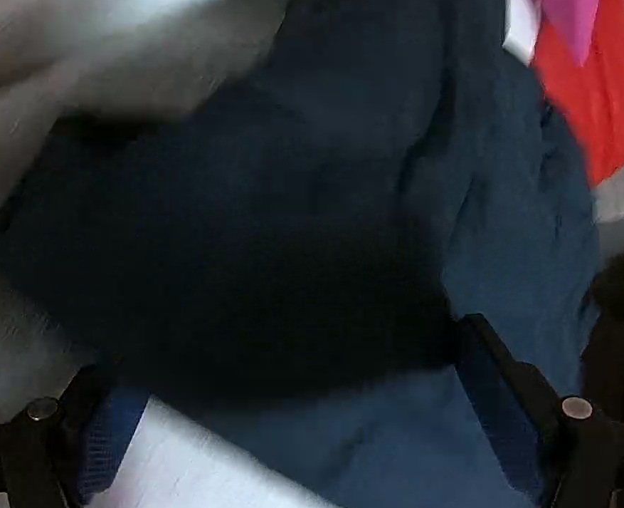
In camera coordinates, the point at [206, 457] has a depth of 12.4 centimeters.
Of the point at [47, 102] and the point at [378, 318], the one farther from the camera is the point at [378, 318].
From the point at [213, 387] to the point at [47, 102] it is 7.8 centimeters.
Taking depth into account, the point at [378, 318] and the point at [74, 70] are 10.1 centimeters apart.
